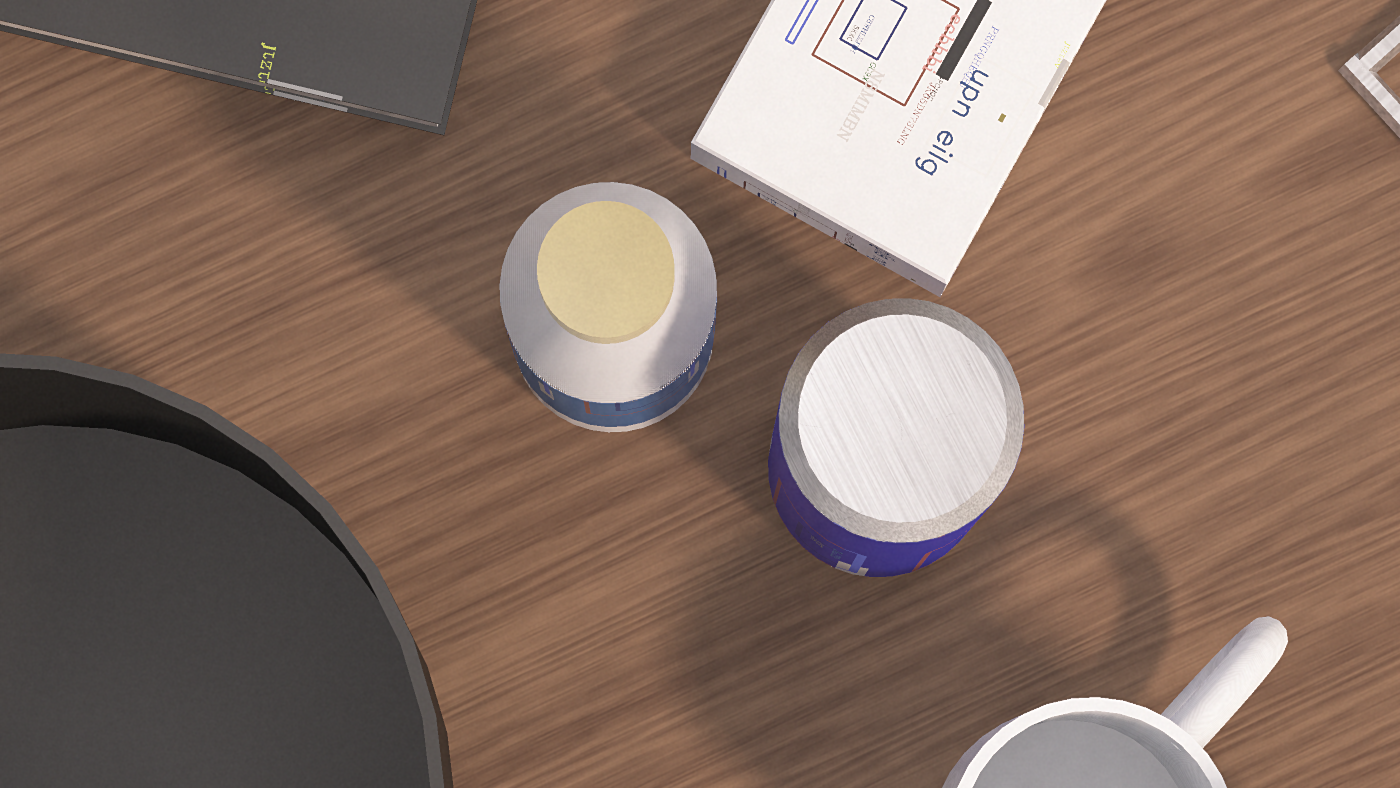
Operator: Guess how far the can located at (893, 436) is from the lens. I need it in meters.
Robot: Roughly 1.049 meters.
Operator: what depth is the spot at (1371, 325) at
I need it in meters.
Robot: Roughly 1.187 meters.
Operator: Tell me if the bottle located at (610, 305) is nearer to the camera than 0.69 meters.
Robot: No.
Operator: How far is the can located at (893, 436) away from the mug located at (1126, 730)? I need it in meters.
Robot: Roughly 0.141 meters.
Operator: Range to the mug located at (1126, 730)? I need it in meters.
Robot: Roughly 1.156 meters.
Operator: Estimate depth: the spot at (332, 154). I need it in meters.
Robot: Roughly 1.190 meters.
Operator: how far away is the spot at (201, 448) from the camera in this shot
I need it in meters.
Robot: Roughly 1.156 meters.
